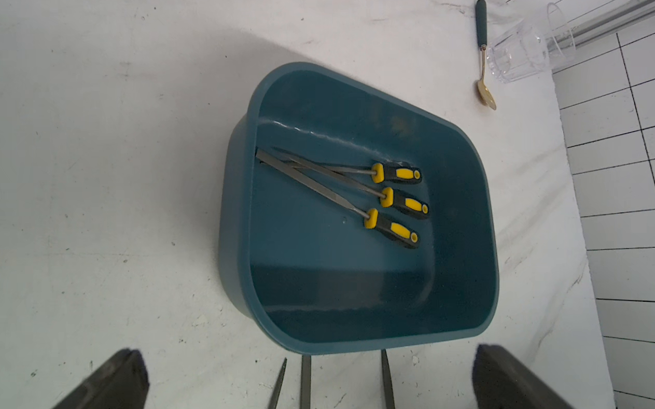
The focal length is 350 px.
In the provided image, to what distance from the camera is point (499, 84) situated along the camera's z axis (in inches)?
22.19

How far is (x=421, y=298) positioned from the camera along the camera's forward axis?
0.349m

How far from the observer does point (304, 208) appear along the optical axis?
0.925ft

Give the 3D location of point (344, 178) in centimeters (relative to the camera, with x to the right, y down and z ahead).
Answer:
(1.4, -2.2, 30.6)

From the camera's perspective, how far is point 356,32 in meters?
0.361

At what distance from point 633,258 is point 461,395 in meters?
0.494

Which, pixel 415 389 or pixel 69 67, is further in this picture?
pixel 415 389

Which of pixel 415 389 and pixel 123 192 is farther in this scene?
pixel 415 389

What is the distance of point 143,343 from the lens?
200 mm

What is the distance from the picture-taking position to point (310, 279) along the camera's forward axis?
0.913ft

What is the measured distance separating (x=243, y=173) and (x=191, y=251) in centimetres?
7.1

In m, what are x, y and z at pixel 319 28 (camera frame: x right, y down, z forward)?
(-0.009, -0.162, 0.325)

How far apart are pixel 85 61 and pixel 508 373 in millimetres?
245

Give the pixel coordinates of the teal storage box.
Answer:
(231,197)

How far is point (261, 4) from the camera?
0.931ft

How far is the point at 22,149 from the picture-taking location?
17.0 cm

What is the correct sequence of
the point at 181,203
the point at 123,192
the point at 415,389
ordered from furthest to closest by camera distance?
the point at 415,389 → the point at 181,203 → the point at 123,192

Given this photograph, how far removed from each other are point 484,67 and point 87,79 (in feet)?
1.703
